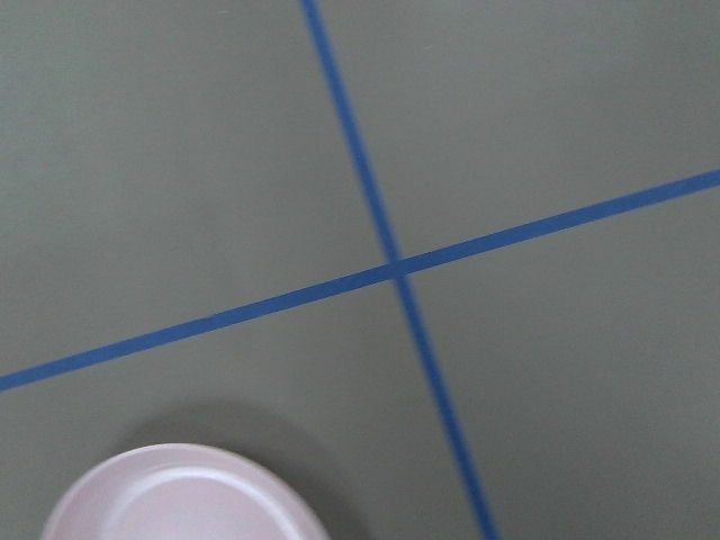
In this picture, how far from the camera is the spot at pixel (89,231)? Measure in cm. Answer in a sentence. The spot at pixel (89,231) sits 37.0cm from the camera.
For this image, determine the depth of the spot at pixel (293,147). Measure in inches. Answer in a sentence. The camera is separated from the spot at pixel (293,147) by 14.1in.
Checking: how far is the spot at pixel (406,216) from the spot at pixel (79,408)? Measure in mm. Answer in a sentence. distance from the spot at pixel (406,216) to the spot at pixel (79,408) is roughly 265mm
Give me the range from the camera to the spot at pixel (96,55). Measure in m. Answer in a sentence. The camera is separated from the spot at pixel (96,55) by 0.374m.
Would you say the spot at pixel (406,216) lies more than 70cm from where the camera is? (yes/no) No
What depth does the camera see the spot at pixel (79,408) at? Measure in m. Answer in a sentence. The camera is separated from the spot at pixel (79,408) by 0.366m.
